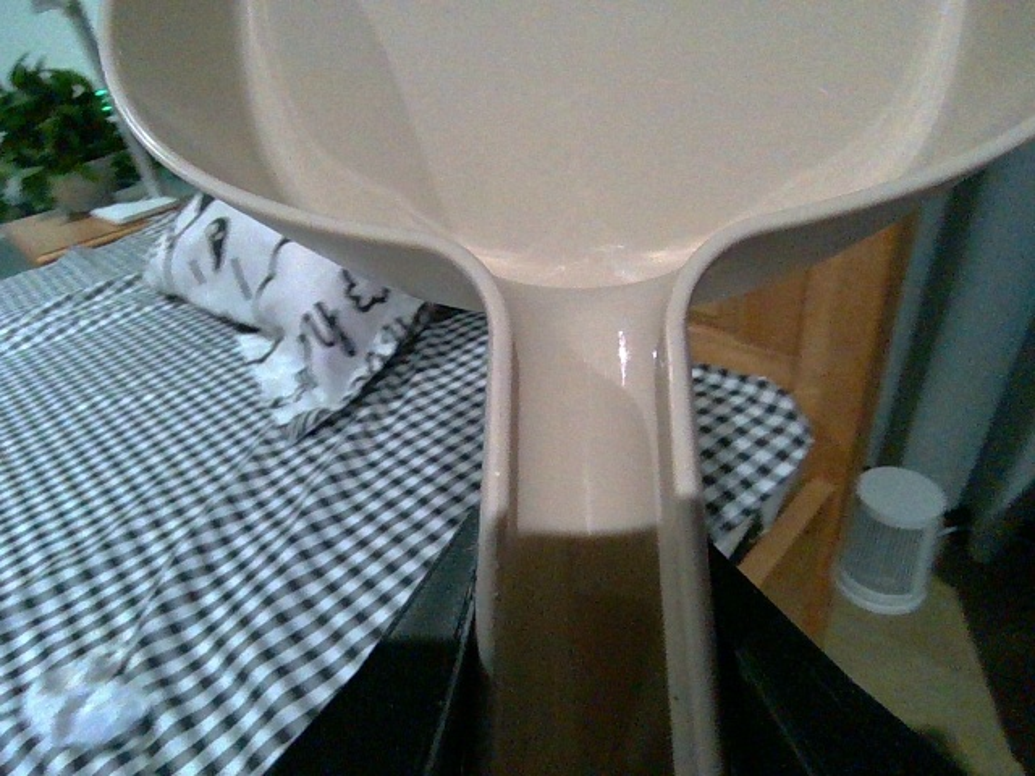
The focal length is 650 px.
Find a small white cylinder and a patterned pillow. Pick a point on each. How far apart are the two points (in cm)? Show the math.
Small white cylinder: at (895, 534), depth ≈ 119.2 cm
Patterned pillow: at (267, 283), depth ≈ 74.7 cm
Difference in the image plane ≈ 106.6 cm
Depth difference = 119.2 - 74.7 = 44.5 cm
Total distance = sqrt(difference in the image plane^2 + depth difference^2) = sqrt(106.6^2 + 44.5^2) = 115.5 cm
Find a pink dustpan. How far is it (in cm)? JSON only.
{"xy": [550, 130], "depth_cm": 17.0}
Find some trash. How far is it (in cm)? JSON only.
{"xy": [73, 708], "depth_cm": 40.6}
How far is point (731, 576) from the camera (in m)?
0.089
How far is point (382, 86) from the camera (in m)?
0.178
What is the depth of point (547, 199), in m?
0.168
